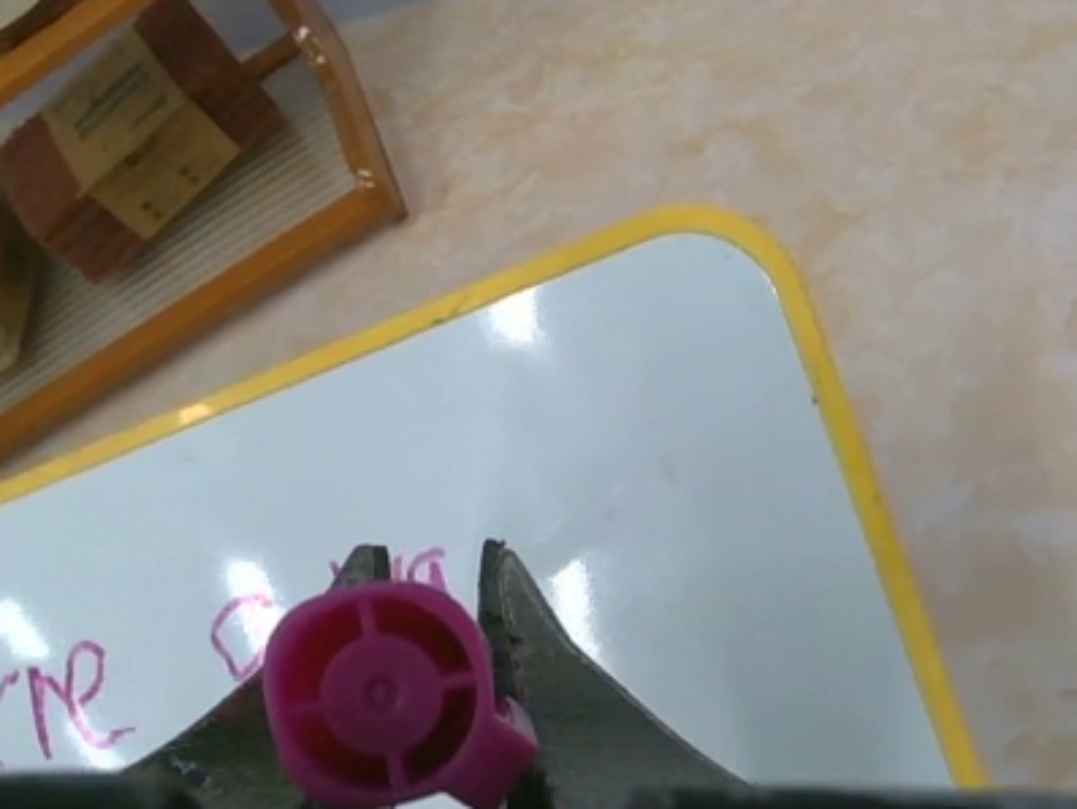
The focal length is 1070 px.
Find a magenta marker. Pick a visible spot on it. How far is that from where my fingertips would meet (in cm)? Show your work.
Where the fingertips would meet: at (445, 569), depth ~ 14.9 cm
Magenta marker: at (389, 701), depth ~ 7.6 cm
Ahead = object depth - fingertip depth = 7.6 - 14.9 = -7.3 cm
Right of the fingertips ~ -0.2 cm
Down from the fingertips ~ 0.0 cm
Straight-line distance = sqrt(ahead**2 + right**2 + down**2) = sqrt((-7.3)**2 + (-0.2)**2 + 0.0**2) = 7.3 cm
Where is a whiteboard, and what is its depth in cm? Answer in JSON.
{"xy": [638, 446], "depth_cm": 22.6}
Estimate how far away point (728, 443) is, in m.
0.220
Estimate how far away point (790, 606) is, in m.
0.218
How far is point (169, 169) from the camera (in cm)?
58.3
